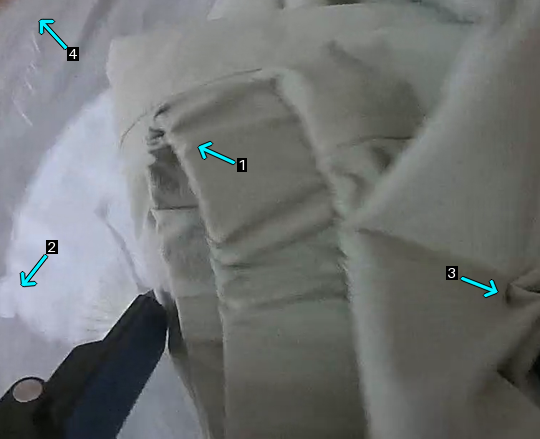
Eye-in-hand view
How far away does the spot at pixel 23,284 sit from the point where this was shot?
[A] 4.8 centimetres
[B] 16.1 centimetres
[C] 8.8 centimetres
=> B
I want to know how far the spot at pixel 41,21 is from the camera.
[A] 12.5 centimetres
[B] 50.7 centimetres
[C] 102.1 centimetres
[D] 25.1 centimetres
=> D
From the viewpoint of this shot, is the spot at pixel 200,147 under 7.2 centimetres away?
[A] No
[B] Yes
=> A
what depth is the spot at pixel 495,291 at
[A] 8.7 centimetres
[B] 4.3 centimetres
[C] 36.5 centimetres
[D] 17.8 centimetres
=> A
